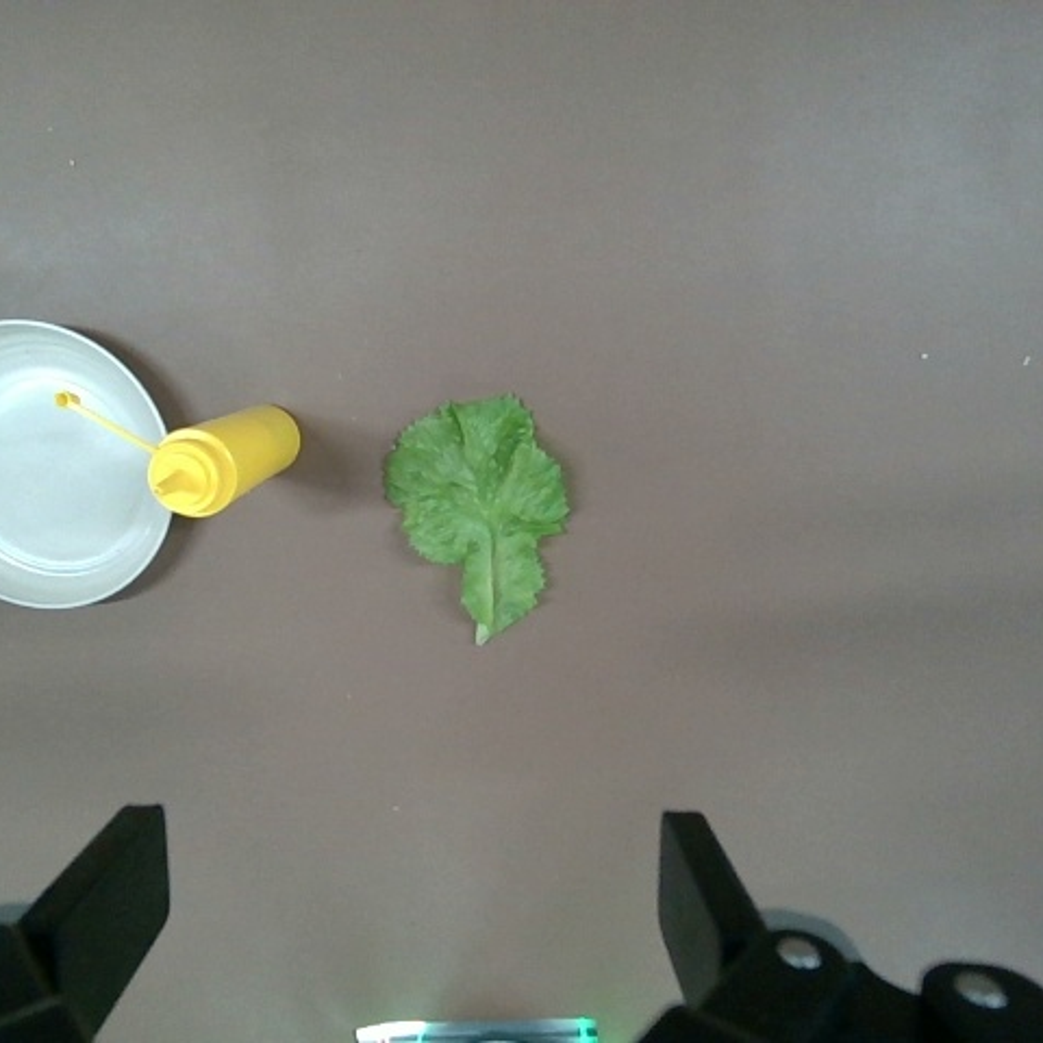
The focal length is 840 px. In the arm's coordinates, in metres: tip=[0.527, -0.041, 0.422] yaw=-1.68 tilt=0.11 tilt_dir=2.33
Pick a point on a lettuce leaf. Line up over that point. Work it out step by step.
Lettuce leaf: pixel (479, 496)
Spot straight below the gripper: (495, 495)
Offset right in the image ≈ -0.011 m
Offset up in the image ≈ -0.001 m
Image right, in the arm's axes = (cos(yaw), sin(yaw)) = (cos(-1.68), sin(-1.68)) = (-0.109, -0.994)
Image up, in the arm's axes = (-sin(yaw), cos(yaw)) = (0.994, -0.109)
Move = offset right × image right + offset up × image up = -0.011 × (-0.109, -0.994) + (-0.001) × (0.994, -0.109) = (0.000, 0.011) m
Target = tip + move = (0.527, -0.041) + (0.000, 0.011) = (0.527, -0.030) m
Distance to move = √(0.000² + 0.011²) = 0.011 m
Lined up before moving (within 0.02 m)? 0.011 < 0.02, so yes
